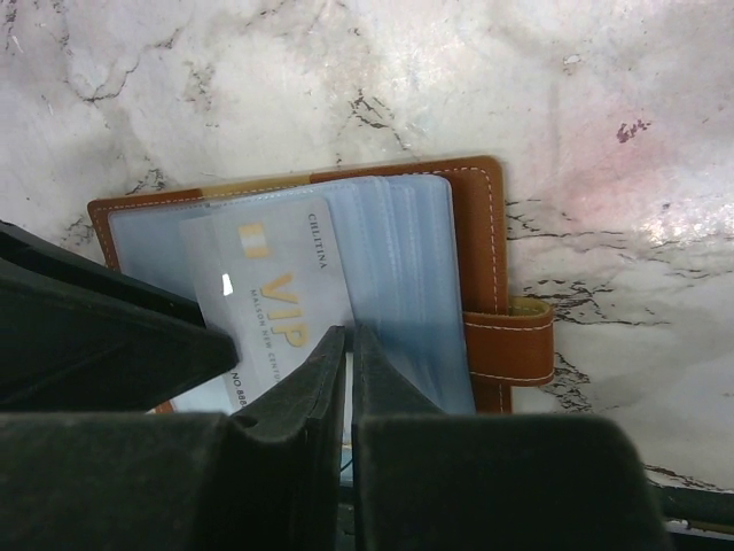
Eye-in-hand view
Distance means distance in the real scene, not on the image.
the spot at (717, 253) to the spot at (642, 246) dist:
17 mm
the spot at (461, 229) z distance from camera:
126 mm
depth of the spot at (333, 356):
112 mm
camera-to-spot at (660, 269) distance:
118 mm
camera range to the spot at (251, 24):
136 mm
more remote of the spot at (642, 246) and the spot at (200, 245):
the spot at (200, 245)
